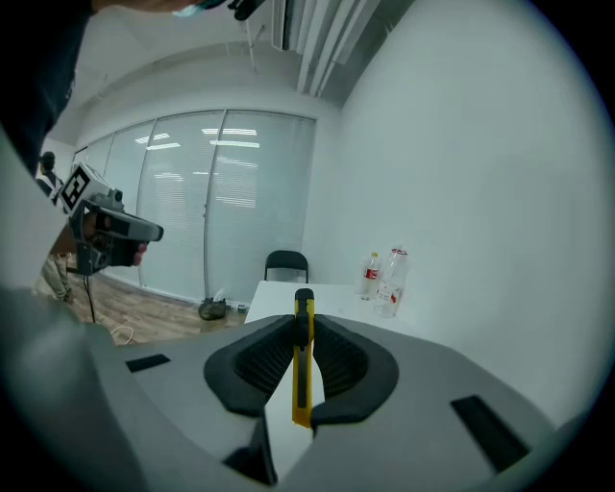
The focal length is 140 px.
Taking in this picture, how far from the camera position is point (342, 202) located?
1.274 meters

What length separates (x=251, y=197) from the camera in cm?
151.4

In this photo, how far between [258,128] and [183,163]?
3.328ft

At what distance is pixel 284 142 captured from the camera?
1481 millimetres

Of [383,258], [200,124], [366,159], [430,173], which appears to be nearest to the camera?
[430,173]

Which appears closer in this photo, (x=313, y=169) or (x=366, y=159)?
(x=366, y=159)

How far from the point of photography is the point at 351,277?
0.977 m

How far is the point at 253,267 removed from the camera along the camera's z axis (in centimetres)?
162.4

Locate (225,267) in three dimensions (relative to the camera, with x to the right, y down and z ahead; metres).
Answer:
(-0.952, 0.279, 1.572)

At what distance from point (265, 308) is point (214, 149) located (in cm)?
182.7

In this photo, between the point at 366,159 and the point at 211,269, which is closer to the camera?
the point at 366,159

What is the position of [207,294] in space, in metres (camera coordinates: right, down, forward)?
(-1.250, 0.638, 1.572)

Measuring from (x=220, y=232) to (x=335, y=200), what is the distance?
131.6 centimetres

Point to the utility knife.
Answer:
(303, 365)

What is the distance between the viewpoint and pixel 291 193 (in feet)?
5.180

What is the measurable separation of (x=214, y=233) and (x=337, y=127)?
1.975 m

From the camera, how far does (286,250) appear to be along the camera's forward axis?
1.658 m

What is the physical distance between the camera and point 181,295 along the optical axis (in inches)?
59.30
